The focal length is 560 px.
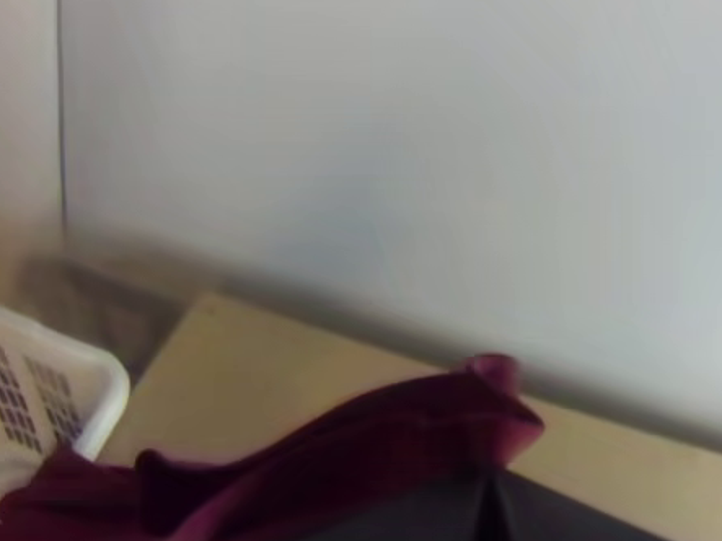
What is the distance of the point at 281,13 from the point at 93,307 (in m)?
0.649

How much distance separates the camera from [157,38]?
0.628m

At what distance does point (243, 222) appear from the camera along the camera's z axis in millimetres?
737

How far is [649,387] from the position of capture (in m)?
0.672

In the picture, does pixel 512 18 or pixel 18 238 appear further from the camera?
pixel 18 238

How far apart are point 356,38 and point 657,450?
1.862ft

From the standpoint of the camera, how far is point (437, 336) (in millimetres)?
739

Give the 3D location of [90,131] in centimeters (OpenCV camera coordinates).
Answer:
(-40.2, -20.8, 74.0)

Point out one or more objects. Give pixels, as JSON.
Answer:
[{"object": "maroon shirt", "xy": [398, 434]}]

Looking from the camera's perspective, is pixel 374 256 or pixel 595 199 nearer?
pixel 595 199

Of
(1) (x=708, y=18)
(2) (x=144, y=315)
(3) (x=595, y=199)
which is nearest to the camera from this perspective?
(1) (x=708, y=18)

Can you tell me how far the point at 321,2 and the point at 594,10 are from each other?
272 millimetres

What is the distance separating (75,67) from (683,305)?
2.848ft

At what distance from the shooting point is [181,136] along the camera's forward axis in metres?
0.694

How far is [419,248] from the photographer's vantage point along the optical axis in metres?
0.671

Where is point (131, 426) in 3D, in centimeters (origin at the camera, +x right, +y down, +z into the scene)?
(-22.8, 14.0, 49.9)

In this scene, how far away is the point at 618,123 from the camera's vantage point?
0.512 metres

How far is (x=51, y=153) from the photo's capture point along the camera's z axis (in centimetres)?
79.3
